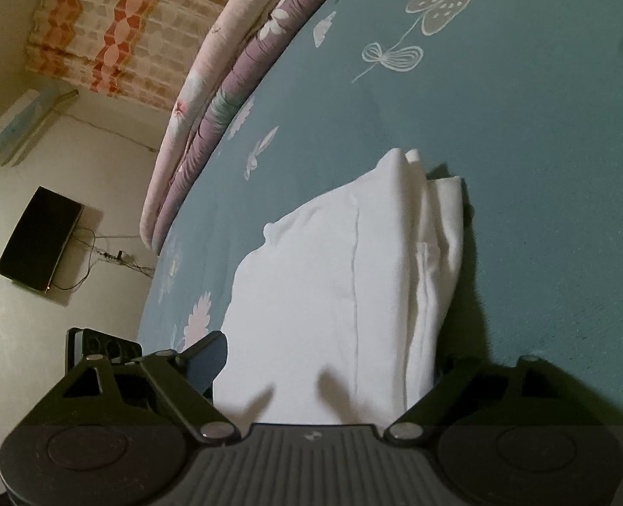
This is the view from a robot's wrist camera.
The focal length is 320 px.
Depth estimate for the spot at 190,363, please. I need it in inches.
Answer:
4
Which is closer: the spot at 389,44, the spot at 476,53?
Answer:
spot at 476,53
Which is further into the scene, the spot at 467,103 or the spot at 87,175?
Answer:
spot at 87,175
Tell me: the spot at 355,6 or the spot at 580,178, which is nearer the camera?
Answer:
spot at 580,178
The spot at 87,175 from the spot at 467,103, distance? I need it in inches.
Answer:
108
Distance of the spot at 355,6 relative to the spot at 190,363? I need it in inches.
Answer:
20
